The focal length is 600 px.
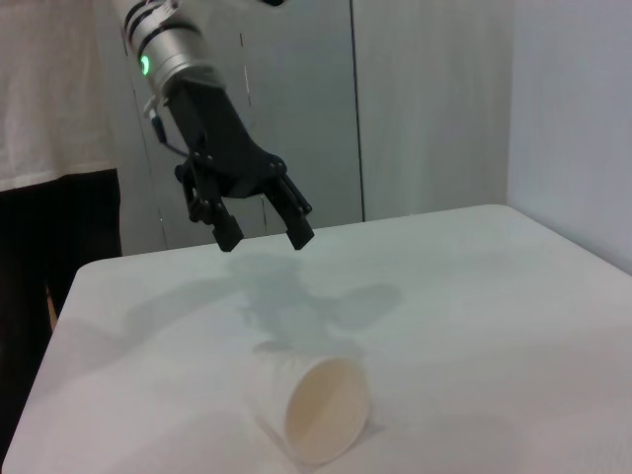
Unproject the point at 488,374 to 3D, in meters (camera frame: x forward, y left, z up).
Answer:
(0.527, -0.145, -0.120)

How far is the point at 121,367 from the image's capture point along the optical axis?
0.573 metres

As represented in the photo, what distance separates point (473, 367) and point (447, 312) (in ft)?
0.329

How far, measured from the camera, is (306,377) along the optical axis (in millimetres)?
431

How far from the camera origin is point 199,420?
494 mm

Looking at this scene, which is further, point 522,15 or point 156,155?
point 156,155

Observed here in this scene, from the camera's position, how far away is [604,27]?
68.1cm

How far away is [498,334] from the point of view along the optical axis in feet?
1.929

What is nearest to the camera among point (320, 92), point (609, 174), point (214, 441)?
point (214, 441)

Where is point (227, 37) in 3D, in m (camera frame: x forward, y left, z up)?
(1.824, 0.288, 0.611)

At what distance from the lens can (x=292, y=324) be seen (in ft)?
2.059

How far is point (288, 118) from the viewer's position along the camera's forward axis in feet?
6.225

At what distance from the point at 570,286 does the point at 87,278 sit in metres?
0.580

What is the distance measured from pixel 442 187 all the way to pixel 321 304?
0.768m

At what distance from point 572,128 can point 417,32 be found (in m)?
0.682

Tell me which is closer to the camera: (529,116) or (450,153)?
(529,116)

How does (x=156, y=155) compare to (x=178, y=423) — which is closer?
(x=178, y=423)

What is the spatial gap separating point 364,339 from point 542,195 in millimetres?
402

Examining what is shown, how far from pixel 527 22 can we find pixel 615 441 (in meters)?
0.585

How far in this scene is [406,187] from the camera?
1564 millimetres

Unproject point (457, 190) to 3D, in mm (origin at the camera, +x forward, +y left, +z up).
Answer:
(1289, -291, 104)

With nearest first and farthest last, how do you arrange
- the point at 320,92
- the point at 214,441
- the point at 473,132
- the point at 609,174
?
the point at 214,441, the point at 609,174, the point at 473,132, the point at 320,92

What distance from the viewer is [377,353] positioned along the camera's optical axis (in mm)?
568
